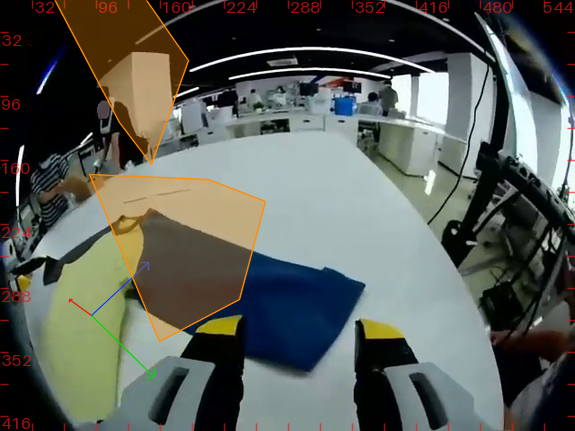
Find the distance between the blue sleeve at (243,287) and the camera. 175 mm.
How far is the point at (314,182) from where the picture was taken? 362 mm.
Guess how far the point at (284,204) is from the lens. 302 mm.
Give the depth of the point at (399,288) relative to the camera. 165 mm.
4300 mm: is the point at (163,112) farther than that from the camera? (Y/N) N.
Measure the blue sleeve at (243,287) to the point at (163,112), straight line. 3451 mm.
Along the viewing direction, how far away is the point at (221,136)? 1983 mm.
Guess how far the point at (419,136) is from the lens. 1923 mm.
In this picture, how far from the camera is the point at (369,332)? 79 mm.
